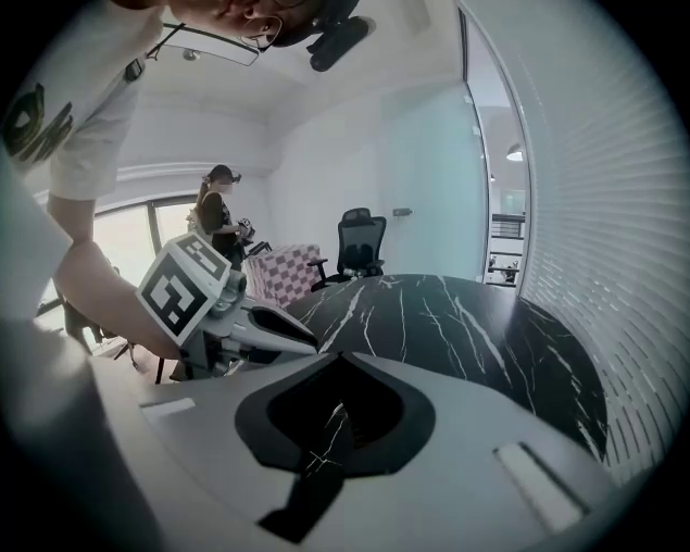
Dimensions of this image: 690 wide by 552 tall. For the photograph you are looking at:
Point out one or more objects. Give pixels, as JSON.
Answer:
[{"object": "person", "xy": [220, 216]}]

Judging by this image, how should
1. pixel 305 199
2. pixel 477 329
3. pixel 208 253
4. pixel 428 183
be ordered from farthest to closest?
pixel 305 199, pixel 428 183, pixel 477 329, pixel 208 253

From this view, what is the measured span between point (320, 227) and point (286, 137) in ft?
5.38

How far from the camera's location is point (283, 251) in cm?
148.6

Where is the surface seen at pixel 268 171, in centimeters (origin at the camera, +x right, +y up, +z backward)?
(-131.1, 180.4, -239.1)

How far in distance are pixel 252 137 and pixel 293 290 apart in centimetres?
279.5

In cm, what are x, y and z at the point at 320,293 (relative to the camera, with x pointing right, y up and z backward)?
(-9.1, -6.6, -59.5)

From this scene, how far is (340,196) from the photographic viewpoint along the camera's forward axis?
1.90m

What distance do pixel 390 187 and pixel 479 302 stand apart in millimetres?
1552

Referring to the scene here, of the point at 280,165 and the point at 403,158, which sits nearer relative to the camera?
the point at 403,158

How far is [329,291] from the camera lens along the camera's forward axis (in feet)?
2.00

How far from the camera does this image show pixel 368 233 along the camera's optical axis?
155.1 cm

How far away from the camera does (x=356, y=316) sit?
43.1 centimetres

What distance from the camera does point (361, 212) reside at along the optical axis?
1.52 m

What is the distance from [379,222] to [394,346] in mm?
1365

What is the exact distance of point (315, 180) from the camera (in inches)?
79.80

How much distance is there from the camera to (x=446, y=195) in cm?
132.6

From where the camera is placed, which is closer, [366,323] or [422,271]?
[366,323]
